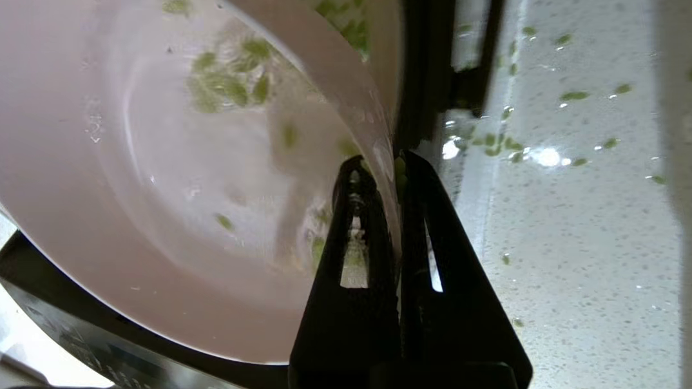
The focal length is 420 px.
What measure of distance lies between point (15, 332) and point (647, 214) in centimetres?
105.0

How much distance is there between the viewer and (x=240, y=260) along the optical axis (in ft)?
0.677

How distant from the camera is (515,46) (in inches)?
10.55

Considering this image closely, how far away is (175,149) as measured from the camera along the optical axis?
19.0cm

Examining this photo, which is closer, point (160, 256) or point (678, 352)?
point (160, 256)

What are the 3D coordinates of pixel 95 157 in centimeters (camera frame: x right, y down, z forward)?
(-11.6, -1.7, 19.1)

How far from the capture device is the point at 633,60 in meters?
0.248

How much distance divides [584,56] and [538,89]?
32 mm

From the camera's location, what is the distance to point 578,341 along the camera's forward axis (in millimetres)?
350

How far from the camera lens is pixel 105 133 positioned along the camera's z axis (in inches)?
7.42

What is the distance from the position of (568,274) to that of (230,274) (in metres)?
0.262

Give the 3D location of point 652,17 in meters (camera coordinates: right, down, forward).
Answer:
(0.178, -0.103, 0.235)

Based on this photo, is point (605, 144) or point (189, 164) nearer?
point (189, 164)

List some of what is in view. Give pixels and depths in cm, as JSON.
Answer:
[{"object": "tilted pink bowl", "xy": [96, 161], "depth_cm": 19.2}, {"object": "counter", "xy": [580, 225], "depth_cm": 30.6}]

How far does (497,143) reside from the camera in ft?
0.995

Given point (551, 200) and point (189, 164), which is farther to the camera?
point (551, 200)

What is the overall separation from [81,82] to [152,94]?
27mm

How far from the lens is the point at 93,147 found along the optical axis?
19.0 centimetres
